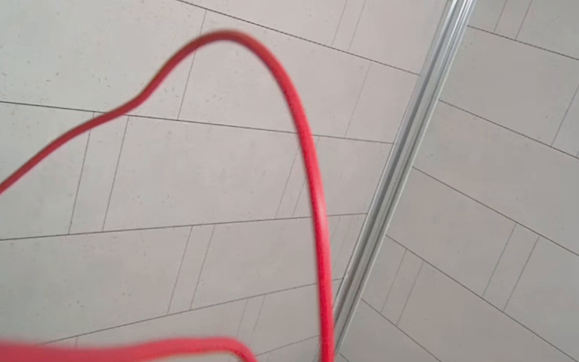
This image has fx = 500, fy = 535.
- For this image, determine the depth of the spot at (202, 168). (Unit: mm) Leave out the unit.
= 607
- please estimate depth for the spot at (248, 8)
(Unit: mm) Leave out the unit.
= 550
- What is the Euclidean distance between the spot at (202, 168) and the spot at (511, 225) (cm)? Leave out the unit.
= 47.9
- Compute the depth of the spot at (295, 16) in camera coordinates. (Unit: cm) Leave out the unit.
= 59.6
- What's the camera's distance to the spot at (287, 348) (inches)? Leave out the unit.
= 35.5
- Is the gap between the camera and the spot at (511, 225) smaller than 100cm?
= yes
